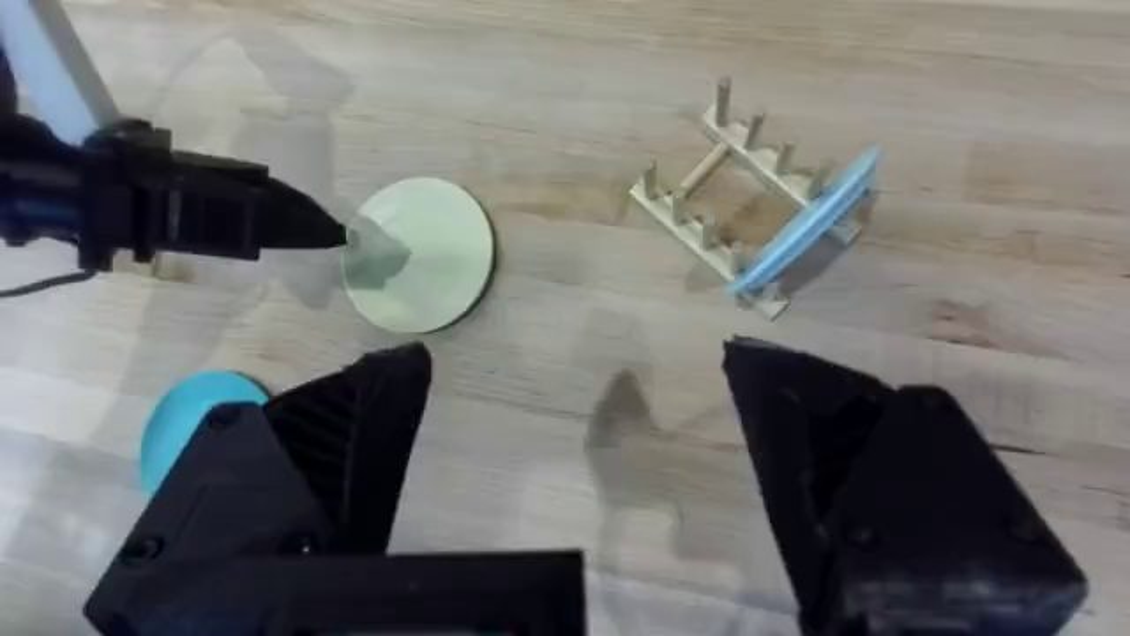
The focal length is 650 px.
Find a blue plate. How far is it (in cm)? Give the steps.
Pixel: (205, 389)
Edges: (139, 459), (242, 375)
Apparent size = √((242 - 139)² + (459 - 375)²) = 133 px
Real size ≈ 10.1 cm
Depth = focal length · real size / apparent size = 650 · 10.1 / 133 = 49.4 cm
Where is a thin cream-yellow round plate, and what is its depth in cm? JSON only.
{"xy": [417, 255], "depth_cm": 47.3}
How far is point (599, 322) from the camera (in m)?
0.44
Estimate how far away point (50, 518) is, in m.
0.49
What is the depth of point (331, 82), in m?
0.51
